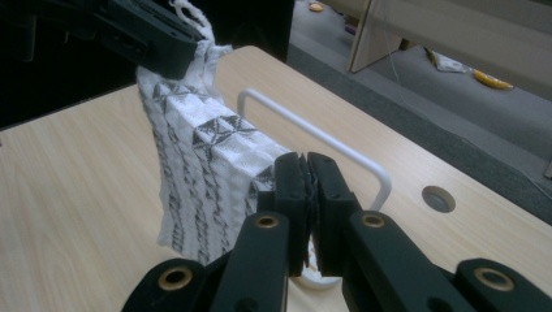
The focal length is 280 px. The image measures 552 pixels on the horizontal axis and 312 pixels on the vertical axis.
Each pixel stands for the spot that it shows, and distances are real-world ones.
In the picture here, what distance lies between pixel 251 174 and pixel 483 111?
2.020 m

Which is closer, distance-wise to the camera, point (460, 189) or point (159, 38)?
point (159, 38)

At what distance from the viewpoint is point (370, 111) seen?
1591 mm

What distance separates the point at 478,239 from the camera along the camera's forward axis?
38.5 cm

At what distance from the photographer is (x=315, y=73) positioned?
5.985 feet

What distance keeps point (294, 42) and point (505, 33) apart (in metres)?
1.266

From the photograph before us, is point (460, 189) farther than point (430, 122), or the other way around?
point (430, 122)

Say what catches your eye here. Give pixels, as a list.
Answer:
- cloth (202, 170)
- white wire rack (313, 134)

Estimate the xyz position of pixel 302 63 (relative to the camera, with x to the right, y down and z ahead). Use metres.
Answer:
(0.183, -0.624, 1.899)

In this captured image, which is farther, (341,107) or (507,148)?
(507,148)

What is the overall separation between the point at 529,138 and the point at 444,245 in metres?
1.638

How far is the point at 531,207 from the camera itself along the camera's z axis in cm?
121.2

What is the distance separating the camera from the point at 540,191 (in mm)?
1273

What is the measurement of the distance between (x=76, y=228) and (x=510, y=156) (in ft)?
5.886

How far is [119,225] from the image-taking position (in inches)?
14.34

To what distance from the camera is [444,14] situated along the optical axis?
134.8cm

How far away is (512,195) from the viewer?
4.100 ft

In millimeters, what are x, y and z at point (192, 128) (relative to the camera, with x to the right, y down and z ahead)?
(-38, -13, 129)
